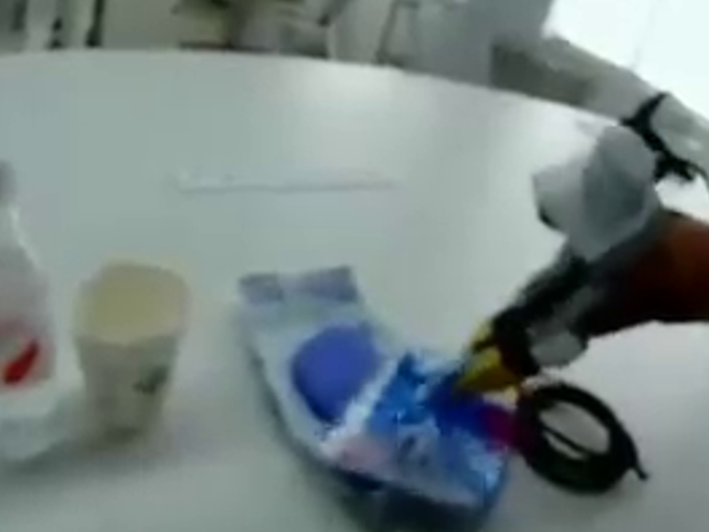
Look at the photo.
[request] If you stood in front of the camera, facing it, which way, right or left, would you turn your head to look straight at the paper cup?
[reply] Right.
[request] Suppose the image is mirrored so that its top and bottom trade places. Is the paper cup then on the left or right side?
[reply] Left.
